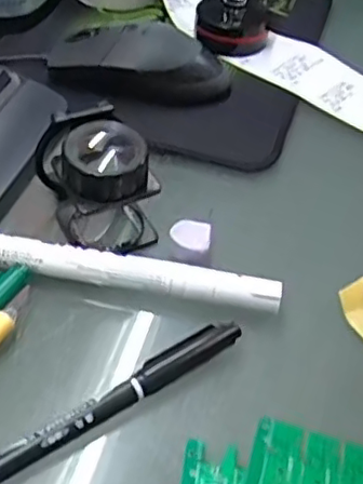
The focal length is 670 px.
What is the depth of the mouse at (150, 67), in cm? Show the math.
Edges: (49, 52), (230, 86)
Real size ≈ 11.6 cm
Apparent size = √((230 - 49)² + (86 - 52)²) = 184 px
Depth = focal length · real size / apparent size = 670 · 11.6 / 184 = 42.2 cm
